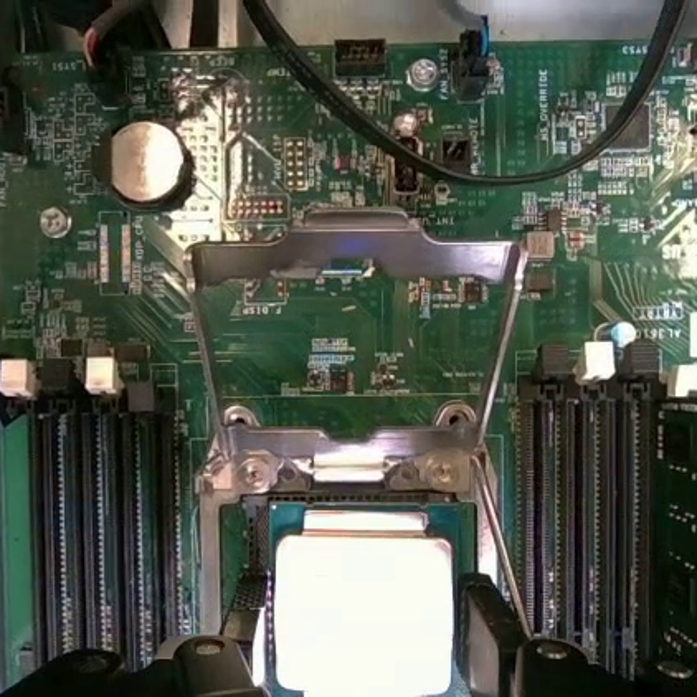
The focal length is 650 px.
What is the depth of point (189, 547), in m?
0.17
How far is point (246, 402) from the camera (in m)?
0.17
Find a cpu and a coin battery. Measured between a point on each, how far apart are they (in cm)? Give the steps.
Cpu: pixel (367, 615), depth ≈ 13.7 cm
Coin battery: pixel (147, 164), depth ≈ 16.2 cm
Difference across the image ≈ 11.7 cm
Depth difference = 16.2 - 13.7 = 2.5 cm
Distance = sqrt(difference across the image^2 + depth difference^2) = sqrt(11.7^2 + 2.5^2) = 12.0 cm
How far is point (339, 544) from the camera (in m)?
0.14
